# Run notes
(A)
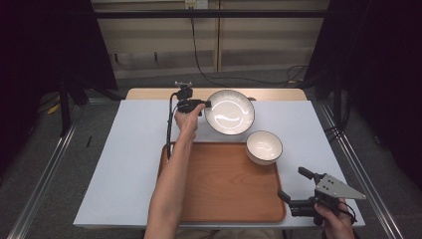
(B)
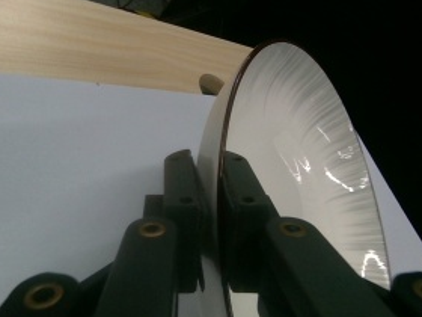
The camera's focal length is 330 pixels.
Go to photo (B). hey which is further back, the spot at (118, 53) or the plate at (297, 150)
spot at (118, 53)
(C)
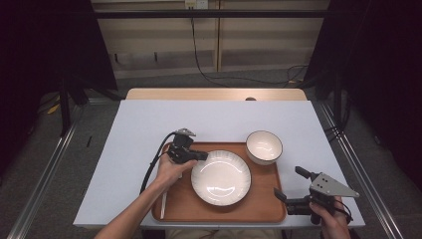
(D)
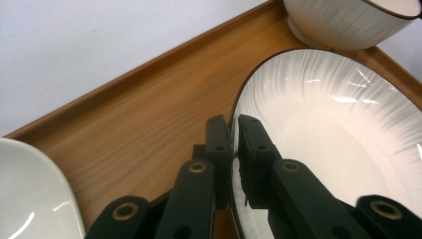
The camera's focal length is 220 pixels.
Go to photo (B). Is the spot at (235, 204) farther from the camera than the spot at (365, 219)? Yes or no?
no
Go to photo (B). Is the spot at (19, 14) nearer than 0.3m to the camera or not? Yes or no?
yes
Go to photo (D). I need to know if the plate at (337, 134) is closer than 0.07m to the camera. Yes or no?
no
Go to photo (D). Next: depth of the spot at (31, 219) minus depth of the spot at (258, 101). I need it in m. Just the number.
-0.049
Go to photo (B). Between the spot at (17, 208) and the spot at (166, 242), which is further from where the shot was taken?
spot at (17, 208)
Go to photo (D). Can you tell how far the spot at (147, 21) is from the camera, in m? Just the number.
0.167
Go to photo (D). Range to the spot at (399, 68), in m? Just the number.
0.231
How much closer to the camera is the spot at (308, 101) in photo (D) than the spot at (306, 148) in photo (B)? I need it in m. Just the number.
0.049
